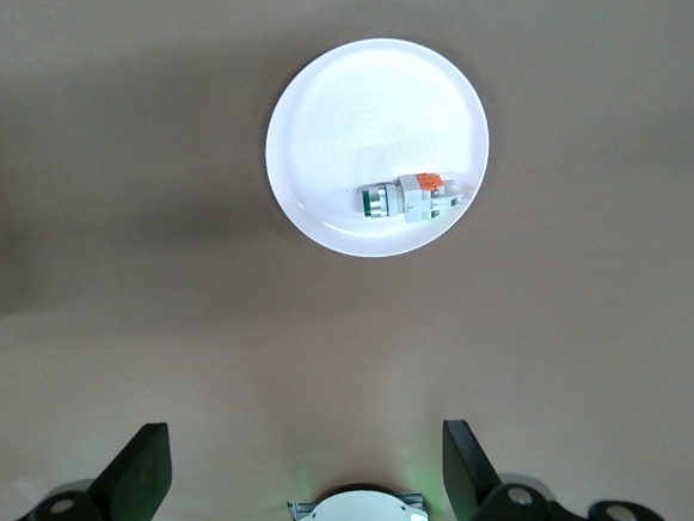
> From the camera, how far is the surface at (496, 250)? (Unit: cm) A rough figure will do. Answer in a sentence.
The surface at (496, 250) has a depth from the camera of 45 cm.
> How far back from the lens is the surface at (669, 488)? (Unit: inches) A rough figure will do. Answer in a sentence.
From the lens, the surface at (669, 488) is about 25 in away.
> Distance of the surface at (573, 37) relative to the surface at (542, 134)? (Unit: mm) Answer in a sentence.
As the crow flies, the surface at (542, 134) to the surface at (573, 37) is 75 mm.
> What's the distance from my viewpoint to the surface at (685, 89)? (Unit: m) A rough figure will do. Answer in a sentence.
Relative to the camera, the surface at (685, 89) sits at a depth of 0.38 m.
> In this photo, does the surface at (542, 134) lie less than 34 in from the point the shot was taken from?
yep
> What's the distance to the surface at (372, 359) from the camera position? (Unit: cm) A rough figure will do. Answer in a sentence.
The camera sees the surface at (372, 359) at a depth of 51 cm.
